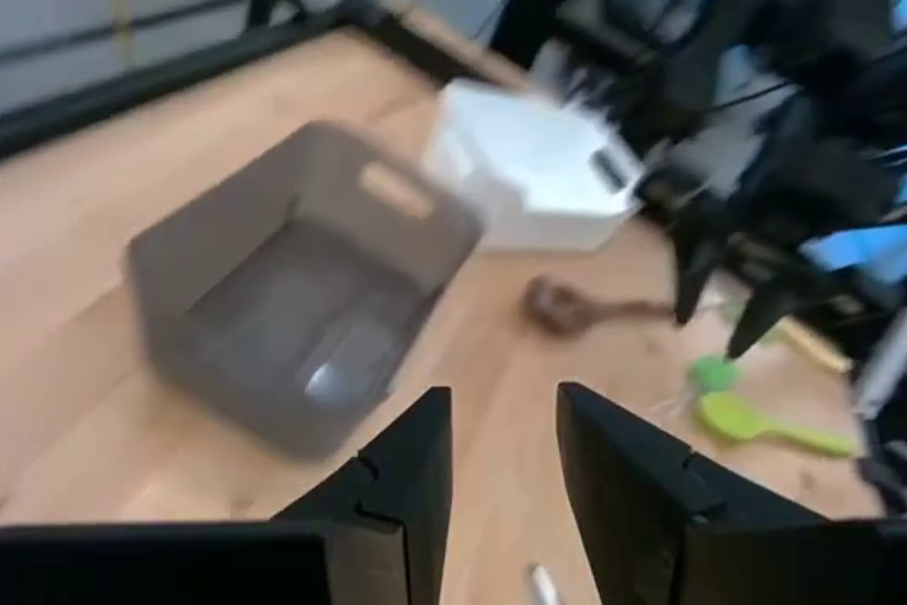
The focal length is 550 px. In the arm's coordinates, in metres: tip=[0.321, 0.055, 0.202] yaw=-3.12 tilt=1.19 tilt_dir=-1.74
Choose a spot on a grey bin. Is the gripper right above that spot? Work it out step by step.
Grey bin: pixel (289, 274)
Going straight down, the gripper lands: below the image
Error right in the image: about -0.043 m
Error up in the image: about 0.220 m
Image right, in the arm's axes = (cos(yaw), sin(yaw)) = (cos(-3.12), sin(-3.12)) = (-1.000, -0.022)
Image up, in the arm's axes = (-sin(yaw), cos(yaw)) = (0.022, -1.000)
Move = error right * image right + error up * image up = -0.043 * (-1.000, -0.022) + 0.220 * (0.022, -1.000) = (0.048, -0.219) m
New position = tip + move = (0.321, 0.055) + (0.048, -0.219) = (0.369, -0.164) m
Length of the move = sqrt(0.048^2 + (-0.219)^2) = 0.224 m
Lined up (within 0.02 m)? 0.224 >= 0.02, so no
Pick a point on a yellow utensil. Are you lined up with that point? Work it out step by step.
Yellow utensil: pixel (731, 417)
Going straight down, the gripper lands: below the image
Error right in the image: about 0.337 m
Error up in the image: about 0.201 m
Image right, in the arm's axes = (cos(yaw), sin(yaw)) = (cos(-3.12), sin(-3.12)) = (-1.000, -0.022)
Image up, in the arm's axes = (-sin(yaw), cos(yaw)) = (0.022, -1.000)
Move = error right * image right + error up * image up = 0.337 * (-1.000, -0.022) + 0.201 * (0.022, -1.000) = (-0.333, -0.208) m
New position = tip + move = (0.321, 0.055) + (-0.333, -0.208) = (-0.012, -0.153) m
Length of the move = sqrt((-0.333)^2 + (-0.208)^2) = 0.393 m
Lined up (within 0.02 m)? 0.393 >= 0.02, so no
